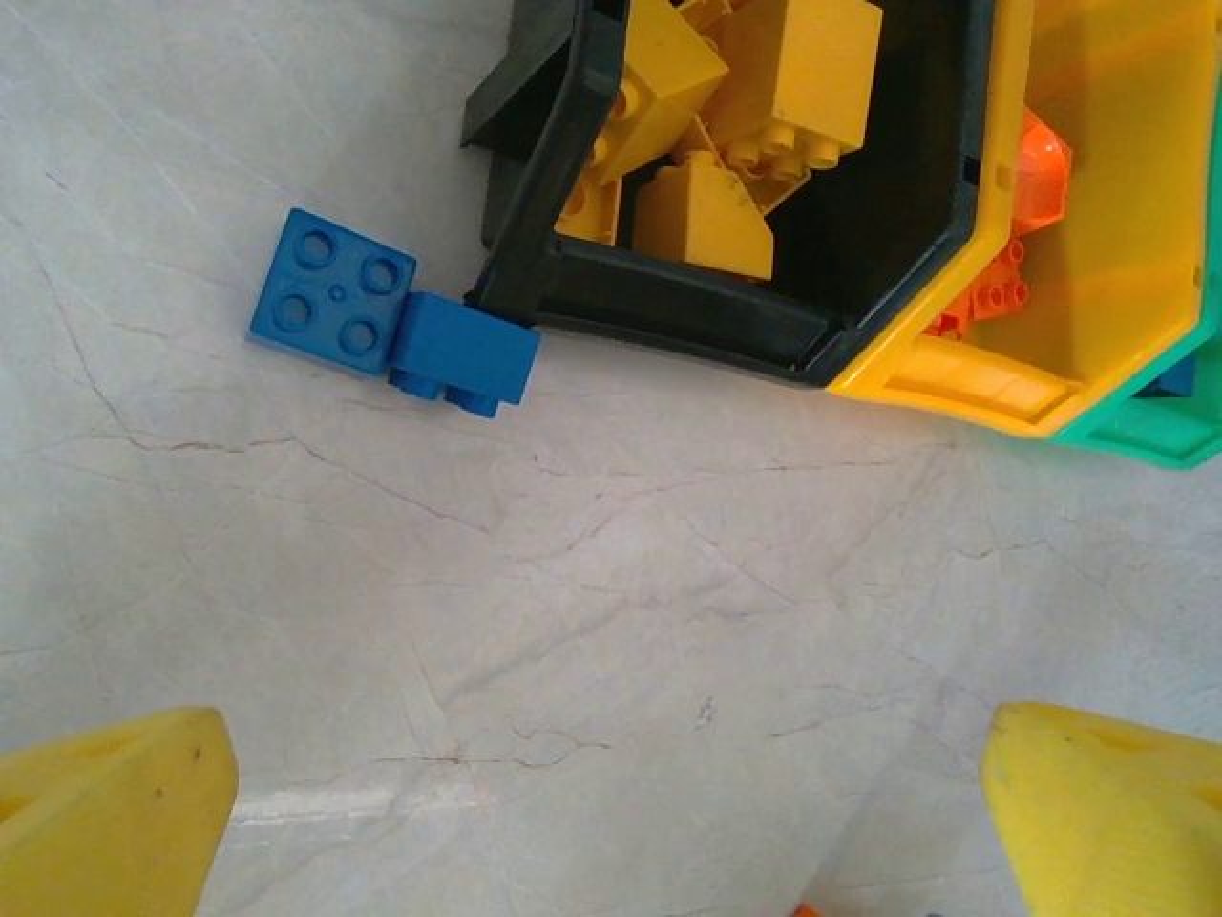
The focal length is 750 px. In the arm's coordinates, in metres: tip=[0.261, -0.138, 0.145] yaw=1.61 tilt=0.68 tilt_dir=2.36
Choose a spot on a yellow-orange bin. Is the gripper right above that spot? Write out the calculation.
Yellow-orange bin: pixel (1127, 230)
Spot straight below the gripper: (361, 589)
Offset right in the image ≈ 0.255 m
Offset up in the image ≈ 0.115 m
Image right, in the arm's axes = (cos(yaw), sin(yaw)) = (cos(1.61), sin(1.61)) = (-0.039, 0.999)
Image up, in the arm's axes = (-sin(yaw), cos(yaw)) = (-0.999, -0.039)
Move = offset right · image right + offset up · image up = 0.255 · (-0.039, 0.999) + 0.115 · (-0.999, -0.039) = (-0.125, 0.250) m
Goal = tip + move = (0.261, -0.138) + (-0.125, 0.250) = (0.136, 0.112) m
Distance to move = √((-0.125)² + 0.250²) = 0.280 m
Lined up (within 0.02 m)? 0.280 ≥ 0.02, so no
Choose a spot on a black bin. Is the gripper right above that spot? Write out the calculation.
Black bin: pixel (652, 316)
Spot straight below the gripper: (361, 589)
Offset right in the image ≈ 0.069 m
Offset up in the image ≈ 0.073 m
Image right, in the arm's axes = (cos(yaw), sin(yaw)) = (cos(1.61), sin(1.61)) = (-0.039, 0.999)
Image up, in the arm's axes = (-sin(yaw), cos(yaw)) = (-0.999, -0.039)
Move = offset right · image right + offset up · image up = 0.069 · (-0.039, 0.999) + 0.073 · (-0.999, -0.039) = (-0.076, 0.066) m
Goal = tip + move = (0.261, -0.138) + (-0.076, 0.066) = (0.185, -0.072) m
Distance to move = √((-0.076)² + 0.066²) = 0.101 m
Lined up (within 0.02 m)? 0.101 ≥ 0.02, so no
